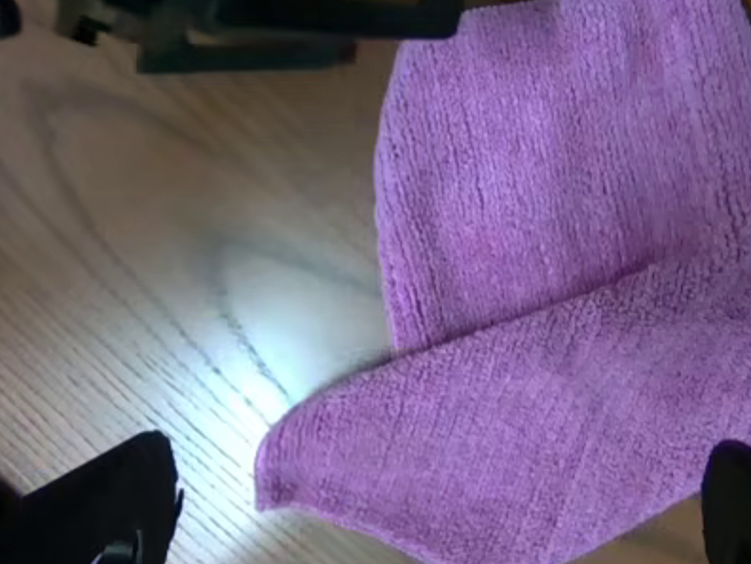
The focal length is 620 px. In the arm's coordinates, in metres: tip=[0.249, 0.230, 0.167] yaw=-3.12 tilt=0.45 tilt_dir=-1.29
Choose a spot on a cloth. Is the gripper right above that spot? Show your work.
Cloth: at (588, 213)
Where the gripper would land: (485, 348)
Error right in the image ≈ 0.042 m
Error up in the image ≈ 0.055 m
Image right, in the arm's axes = (cos(yaw), sin(yaw)) = (cos(-3.12), sin(-3.12)) = (-1.000, -0.022)
Image up, in the arm's axes = (-sin(yaw), cos(yaw)) = (0.022, -1.000)
Move = error right * image right + error up * image up = 0.042 * (-1.000, -0.022) + 0.055 * (0.022, -1.000) = (-0.041, -0.056) m
New position = tip + move = (0.249, 0.230) + (-0.041, -0.056) = (0.208, 0.174) m
Length of the move = sqrt((-0.041)^2 + (-0.056)^2) = 0.069 m
Lined up (within 0.02 m)? 0.069 >= 0.02, so no
